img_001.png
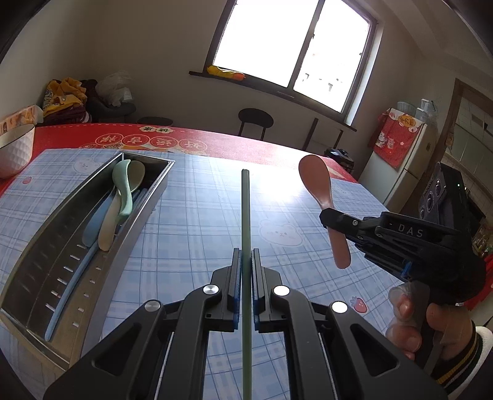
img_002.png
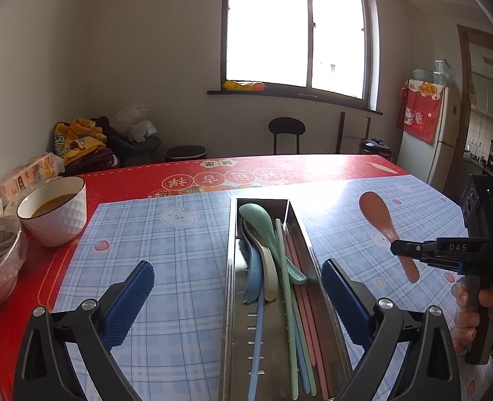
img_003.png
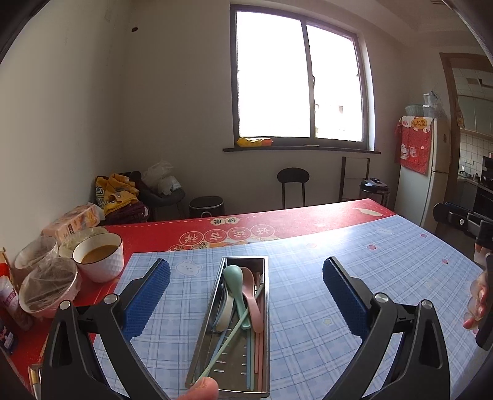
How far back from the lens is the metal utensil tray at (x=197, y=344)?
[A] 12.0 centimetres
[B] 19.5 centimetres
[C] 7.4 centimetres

B

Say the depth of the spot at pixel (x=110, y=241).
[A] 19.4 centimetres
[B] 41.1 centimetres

B

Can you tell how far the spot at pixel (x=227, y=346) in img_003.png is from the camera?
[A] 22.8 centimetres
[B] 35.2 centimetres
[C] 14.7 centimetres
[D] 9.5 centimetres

A

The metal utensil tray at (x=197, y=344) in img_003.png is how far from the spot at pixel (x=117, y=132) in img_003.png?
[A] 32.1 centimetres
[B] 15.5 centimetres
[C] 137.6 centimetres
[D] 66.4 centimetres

C

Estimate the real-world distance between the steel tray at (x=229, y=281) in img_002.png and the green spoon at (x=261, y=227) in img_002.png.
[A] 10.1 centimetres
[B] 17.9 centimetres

A

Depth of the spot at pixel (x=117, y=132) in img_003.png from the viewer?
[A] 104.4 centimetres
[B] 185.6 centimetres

A

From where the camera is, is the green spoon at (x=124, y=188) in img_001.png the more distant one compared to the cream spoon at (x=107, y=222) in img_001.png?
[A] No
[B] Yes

B

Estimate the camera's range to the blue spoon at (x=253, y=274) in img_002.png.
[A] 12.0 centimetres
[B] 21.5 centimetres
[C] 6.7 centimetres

B

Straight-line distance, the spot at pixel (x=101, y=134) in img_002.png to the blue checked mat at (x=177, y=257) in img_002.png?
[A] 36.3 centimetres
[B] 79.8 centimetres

B

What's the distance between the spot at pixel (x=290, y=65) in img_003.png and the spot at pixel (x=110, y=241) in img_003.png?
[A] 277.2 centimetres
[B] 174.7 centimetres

B

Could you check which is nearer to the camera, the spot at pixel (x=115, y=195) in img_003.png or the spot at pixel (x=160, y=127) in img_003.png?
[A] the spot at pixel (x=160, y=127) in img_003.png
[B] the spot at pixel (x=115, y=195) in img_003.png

B

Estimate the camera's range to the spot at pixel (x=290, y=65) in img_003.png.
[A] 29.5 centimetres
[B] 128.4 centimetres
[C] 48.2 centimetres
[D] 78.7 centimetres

B

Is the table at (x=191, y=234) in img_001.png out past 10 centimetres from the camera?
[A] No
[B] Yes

B

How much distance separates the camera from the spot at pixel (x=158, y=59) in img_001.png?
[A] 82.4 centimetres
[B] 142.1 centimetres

A

